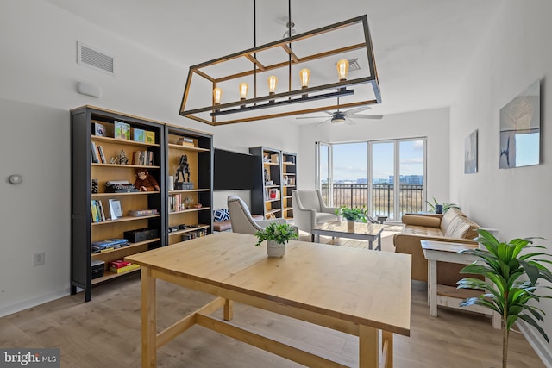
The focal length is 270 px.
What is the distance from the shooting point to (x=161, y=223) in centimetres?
335

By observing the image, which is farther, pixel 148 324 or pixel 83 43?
pixel 83 43

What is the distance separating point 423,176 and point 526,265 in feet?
19.5

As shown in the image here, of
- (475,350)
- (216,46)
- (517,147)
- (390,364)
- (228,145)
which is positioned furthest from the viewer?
(228,145)

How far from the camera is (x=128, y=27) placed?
9.78ft

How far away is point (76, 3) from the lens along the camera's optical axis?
2609 mm

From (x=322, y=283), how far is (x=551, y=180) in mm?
1725

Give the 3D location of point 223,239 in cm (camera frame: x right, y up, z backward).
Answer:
(-42, -44, -211)

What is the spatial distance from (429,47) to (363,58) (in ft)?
2.68

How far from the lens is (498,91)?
2.75 meters

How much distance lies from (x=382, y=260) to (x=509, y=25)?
2.63 metres

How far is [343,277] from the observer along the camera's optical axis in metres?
1.27

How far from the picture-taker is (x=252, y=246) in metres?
1.90

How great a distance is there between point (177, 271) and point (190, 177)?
2913 millimetres

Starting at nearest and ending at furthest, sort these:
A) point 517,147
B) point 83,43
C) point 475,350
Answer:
1. point 475,350
2. point 517,147
3. point 83,43

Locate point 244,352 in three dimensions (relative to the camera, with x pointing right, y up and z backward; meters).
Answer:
(-0.22, -1.16, -1.83)

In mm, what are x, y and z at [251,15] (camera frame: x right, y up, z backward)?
(-258, 1764, -2783)

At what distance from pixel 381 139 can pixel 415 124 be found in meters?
0.82

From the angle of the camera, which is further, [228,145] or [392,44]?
[228,145]

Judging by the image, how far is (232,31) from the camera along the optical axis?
10.1 feet

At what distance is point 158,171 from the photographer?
339cm

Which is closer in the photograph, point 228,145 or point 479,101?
point 479,101

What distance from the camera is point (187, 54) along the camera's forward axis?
3.65m
